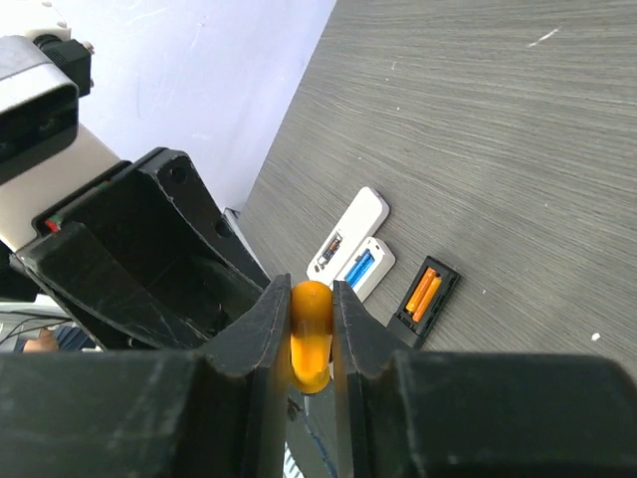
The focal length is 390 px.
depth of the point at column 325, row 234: 0.494 metres
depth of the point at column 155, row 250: 0.184 metres
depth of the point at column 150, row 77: 0.632 metres
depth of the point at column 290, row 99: 0.745 metres
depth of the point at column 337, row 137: 0.530 metres
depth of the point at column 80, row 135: 0.171 metres
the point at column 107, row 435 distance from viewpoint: 0.029 metres
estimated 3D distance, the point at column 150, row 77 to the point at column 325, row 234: 0.408 metres
